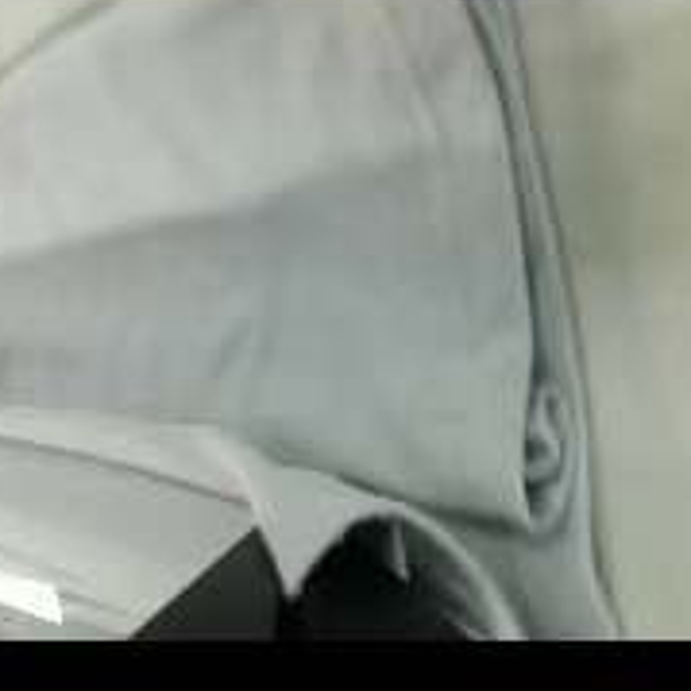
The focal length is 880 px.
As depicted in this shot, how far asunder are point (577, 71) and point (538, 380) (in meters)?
0.063

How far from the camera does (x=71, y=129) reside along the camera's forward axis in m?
0.271

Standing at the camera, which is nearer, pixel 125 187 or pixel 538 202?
pixel 538 202

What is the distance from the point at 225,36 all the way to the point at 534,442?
12.6cm

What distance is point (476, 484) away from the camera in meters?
0.207

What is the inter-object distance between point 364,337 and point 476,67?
0.069 meters

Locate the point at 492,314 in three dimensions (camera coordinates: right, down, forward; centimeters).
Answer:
(3.2, -0.7, 19.8)

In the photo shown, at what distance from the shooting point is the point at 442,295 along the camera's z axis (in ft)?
0.673

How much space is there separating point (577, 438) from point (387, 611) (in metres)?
0.071

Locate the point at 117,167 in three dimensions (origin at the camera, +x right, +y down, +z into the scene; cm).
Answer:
(-6.7, -5.3, 26.0)

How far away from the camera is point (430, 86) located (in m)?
0.194

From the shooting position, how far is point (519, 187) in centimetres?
18.7

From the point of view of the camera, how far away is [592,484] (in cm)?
19.3

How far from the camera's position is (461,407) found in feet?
0.678

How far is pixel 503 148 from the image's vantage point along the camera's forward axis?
0.187 metres

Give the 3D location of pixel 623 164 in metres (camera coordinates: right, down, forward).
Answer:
(0.052, -0.034, 0.171)

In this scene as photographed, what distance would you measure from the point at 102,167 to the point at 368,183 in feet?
0.318

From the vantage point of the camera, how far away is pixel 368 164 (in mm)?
208

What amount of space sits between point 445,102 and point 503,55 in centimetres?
1.6
